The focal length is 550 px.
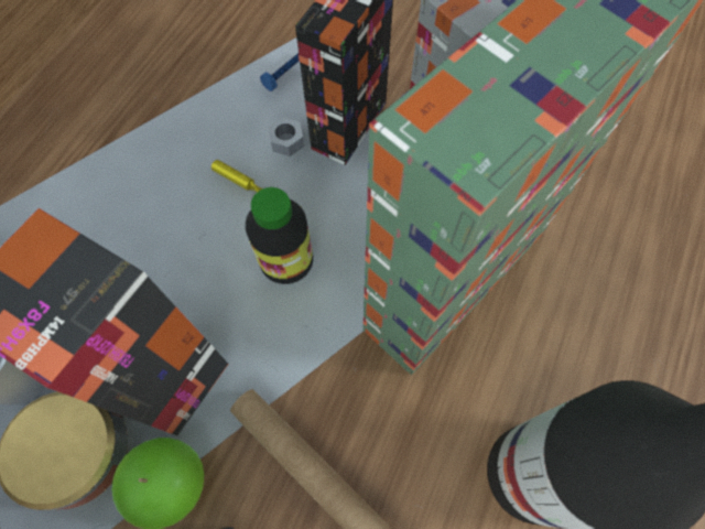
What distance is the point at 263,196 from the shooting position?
0.426m

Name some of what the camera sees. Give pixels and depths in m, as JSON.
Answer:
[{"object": "can", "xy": [60, 453], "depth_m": 0.420}, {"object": "bottle", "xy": [279, 236], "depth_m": 0.435}, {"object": "box", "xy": [344, 71], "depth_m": 0.440}]

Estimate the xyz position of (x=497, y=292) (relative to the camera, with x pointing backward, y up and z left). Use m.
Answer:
(-0.505, -0.026, -0.134)

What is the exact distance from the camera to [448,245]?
24.6 cm

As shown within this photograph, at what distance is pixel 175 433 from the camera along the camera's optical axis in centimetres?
45.0

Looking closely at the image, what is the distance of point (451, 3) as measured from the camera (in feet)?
1.169

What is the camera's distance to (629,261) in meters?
0.516

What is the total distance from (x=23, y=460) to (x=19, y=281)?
201 millimetres

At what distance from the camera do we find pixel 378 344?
0.484 m

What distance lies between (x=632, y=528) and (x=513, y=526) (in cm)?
19.2

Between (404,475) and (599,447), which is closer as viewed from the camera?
(599,447)

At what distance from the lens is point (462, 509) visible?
0.433 m

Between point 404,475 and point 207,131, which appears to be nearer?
point 404,475

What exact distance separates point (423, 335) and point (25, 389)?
318mm

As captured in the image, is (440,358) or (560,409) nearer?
(560,409)

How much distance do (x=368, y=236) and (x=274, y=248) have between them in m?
0.145

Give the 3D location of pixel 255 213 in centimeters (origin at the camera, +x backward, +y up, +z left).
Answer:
(-42.0, 3.9, 7.3)

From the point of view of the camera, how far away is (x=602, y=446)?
0.253 m
